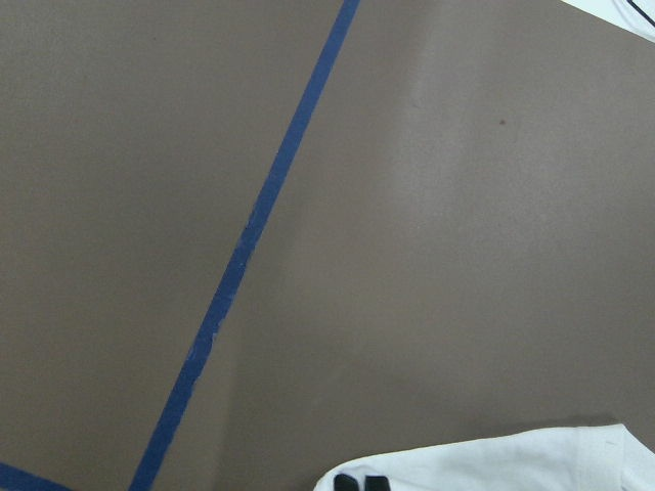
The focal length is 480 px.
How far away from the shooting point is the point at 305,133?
286 mm

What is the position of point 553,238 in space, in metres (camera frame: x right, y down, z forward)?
(0.139, -0.006, 0.295)

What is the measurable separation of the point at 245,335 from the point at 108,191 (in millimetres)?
108

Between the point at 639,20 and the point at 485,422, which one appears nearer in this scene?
the point at 485,422

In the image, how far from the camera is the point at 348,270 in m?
0.268

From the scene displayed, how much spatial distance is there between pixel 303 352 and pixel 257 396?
0.032 m

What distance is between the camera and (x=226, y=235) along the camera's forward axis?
263mm

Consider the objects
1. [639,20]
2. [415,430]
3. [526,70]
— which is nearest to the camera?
[415,430]

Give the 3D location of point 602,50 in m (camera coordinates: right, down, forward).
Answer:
(0.197, -0.142, 0.340)

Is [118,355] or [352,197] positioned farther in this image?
[352,197]

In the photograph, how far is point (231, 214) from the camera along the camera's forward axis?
26.6cm

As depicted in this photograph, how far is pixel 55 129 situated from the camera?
262 millimetres

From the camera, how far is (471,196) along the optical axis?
29.3 cm

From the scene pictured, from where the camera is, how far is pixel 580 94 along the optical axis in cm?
32.6

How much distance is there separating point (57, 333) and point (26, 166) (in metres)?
0.093

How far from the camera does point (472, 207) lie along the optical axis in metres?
0.291

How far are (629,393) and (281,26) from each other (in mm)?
307

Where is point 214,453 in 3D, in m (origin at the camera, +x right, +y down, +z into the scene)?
(-0.056, 0.102, 0.235)

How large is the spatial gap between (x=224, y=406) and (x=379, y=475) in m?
0.086

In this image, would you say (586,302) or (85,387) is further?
(586,302)

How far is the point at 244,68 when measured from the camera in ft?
0.951

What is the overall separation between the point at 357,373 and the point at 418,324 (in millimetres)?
44

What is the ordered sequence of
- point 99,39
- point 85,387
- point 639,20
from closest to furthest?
point 85,387 → point 99,39 → point 639,20
